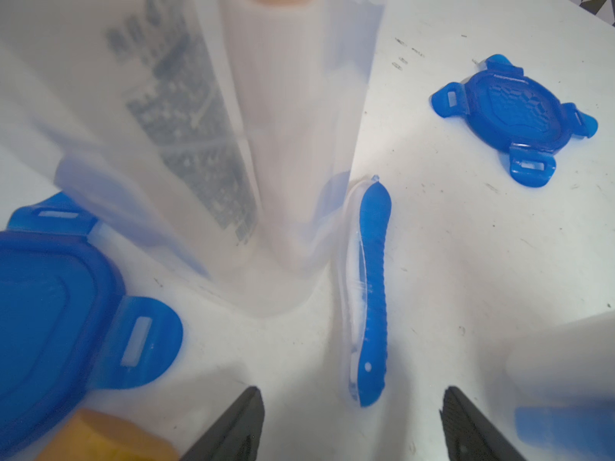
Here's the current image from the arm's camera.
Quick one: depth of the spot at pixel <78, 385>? 0.10 m.
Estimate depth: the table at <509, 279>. 0.13 m.
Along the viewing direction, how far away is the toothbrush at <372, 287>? 0.12 m.
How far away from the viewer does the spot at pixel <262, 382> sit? 0.11 m.
